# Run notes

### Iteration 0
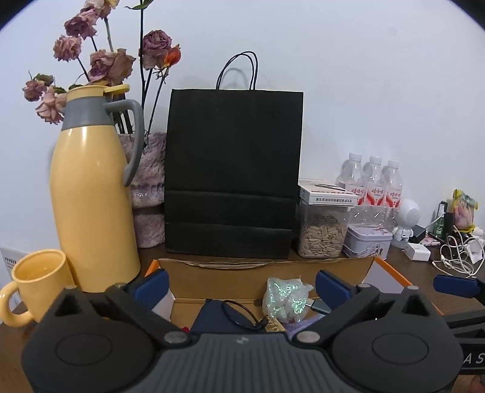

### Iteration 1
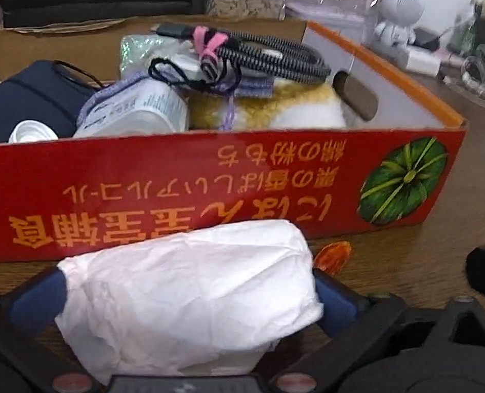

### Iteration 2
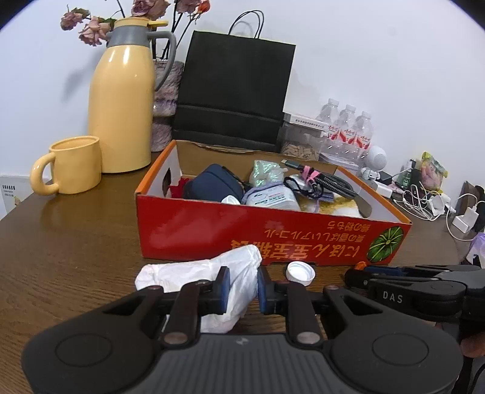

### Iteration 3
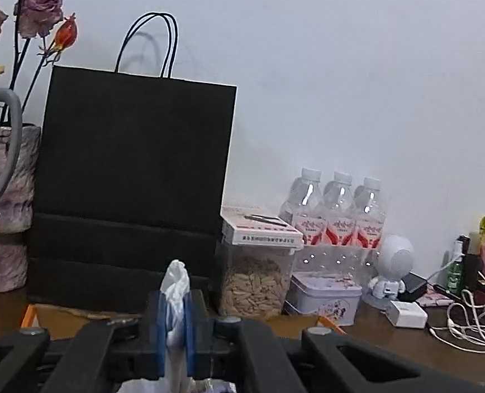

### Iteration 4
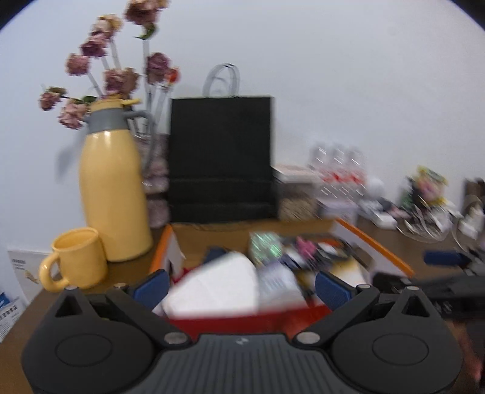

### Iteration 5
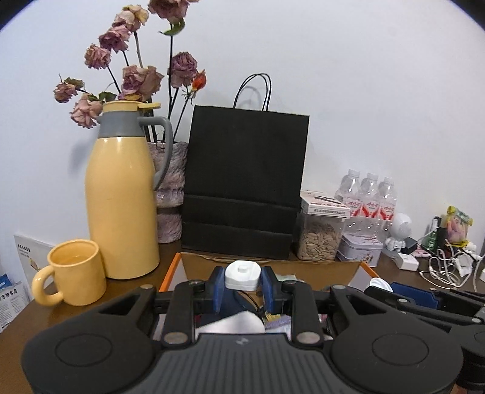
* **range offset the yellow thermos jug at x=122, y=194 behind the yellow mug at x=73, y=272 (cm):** 7.2
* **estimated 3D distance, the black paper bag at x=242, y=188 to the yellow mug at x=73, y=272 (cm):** 36.5
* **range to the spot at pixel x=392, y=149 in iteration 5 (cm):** 53.9
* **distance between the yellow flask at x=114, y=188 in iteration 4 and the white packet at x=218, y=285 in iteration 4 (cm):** 27.0
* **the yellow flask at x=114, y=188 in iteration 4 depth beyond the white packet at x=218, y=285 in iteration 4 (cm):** 12.0
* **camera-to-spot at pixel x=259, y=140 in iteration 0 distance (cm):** 38.8
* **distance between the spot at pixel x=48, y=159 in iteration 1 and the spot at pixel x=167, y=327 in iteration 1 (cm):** 7.7
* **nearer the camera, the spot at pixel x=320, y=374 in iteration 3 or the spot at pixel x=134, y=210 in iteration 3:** spot at pixel x=320, y=374 in iteration 3
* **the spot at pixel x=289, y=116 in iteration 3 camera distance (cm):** 68.6
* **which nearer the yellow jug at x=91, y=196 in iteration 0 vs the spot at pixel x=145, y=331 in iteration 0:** spot at pixel x=145, y=331 in iteration 0
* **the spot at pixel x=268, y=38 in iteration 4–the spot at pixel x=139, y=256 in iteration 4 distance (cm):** 68.1
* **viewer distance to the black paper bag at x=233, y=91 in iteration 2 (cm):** 46.7
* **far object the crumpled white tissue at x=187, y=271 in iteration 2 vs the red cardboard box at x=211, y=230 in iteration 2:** red cardboard box
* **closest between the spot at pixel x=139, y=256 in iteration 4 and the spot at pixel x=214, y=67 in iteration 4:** spot at pixel x=139, y=256 in iteration 4
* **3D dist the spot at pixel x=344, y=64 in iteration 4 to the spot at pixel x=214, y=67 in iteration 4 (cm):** 41.1
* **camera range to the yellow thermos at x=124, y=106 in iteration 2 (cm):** 32.3
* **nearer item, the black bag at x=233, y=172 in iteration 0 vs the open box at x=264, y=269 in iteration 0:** open box
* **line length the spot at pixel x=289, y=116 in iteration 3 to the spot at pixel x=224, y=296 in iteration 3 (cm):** 31.3
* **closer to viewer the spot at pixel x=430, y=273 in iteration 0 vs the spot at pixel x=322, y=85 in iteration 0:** spot at pixel x=430, y=273 in iteration 0
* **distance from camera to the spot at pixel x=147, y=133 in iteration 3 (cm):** 52.9
